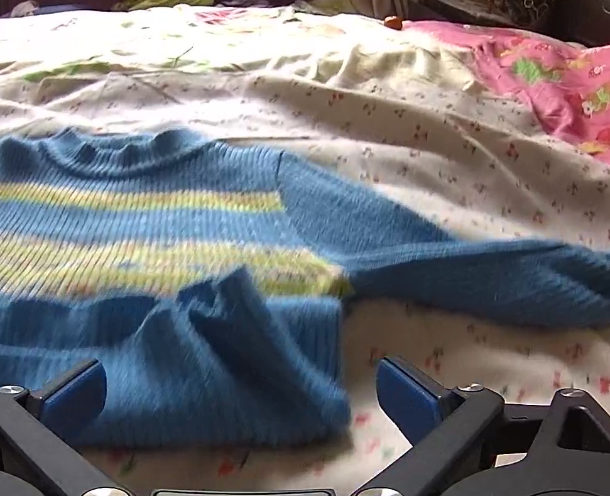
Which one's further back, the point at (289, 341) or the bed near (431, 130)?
Probably the bed near (431, 130).
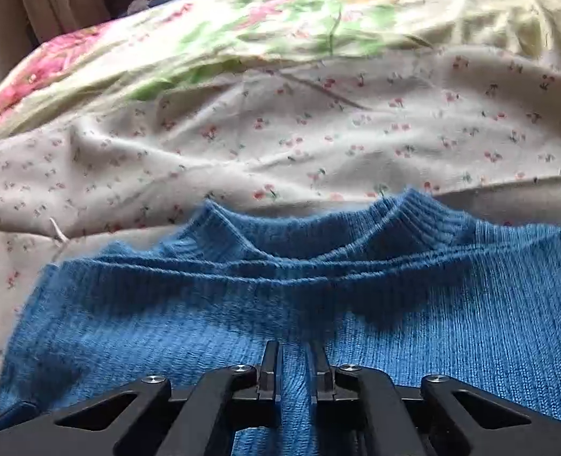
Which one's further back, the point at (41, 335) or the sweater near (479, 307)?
Probably the point at (41, 335).
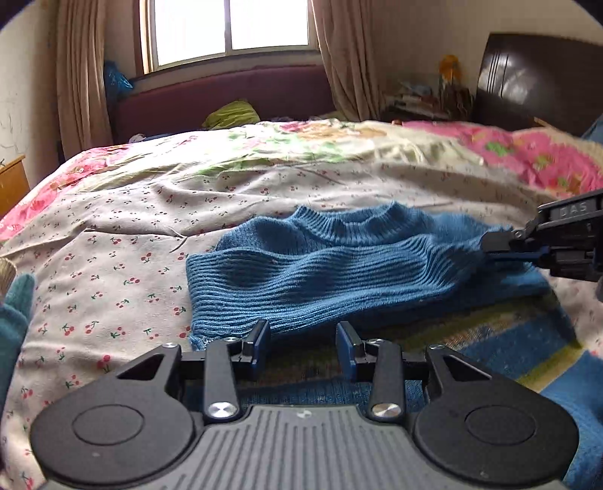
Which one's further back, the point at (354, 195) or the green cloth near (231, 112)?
Probably the green cloth near (231, 112).
